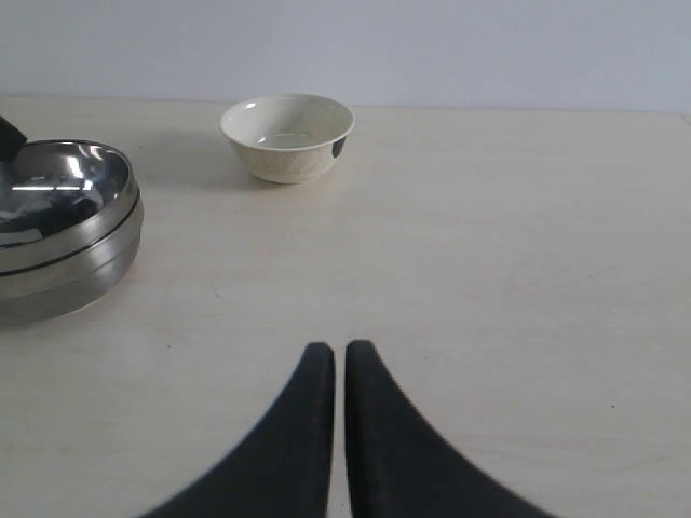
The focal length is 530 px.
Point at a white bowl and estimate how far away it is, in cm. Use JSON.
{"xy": [287, 135], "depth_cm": 56.1}
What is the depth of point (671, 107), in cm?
64.7
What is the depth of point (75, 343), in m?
0.338
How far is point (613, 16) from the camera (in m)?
0.586
